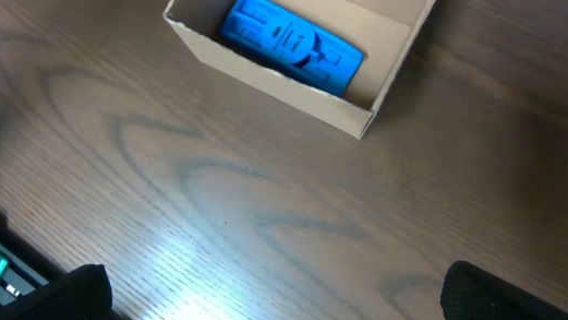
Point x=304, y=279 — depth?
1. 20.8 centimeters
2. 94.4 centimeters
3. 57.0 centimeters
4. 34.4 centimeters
4. 34.4 centimeters
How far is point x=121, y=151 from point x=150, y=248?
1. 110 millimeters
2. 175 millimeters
1. 110 millimeters
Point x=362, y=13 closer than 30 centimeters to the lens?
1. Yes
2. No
2. No
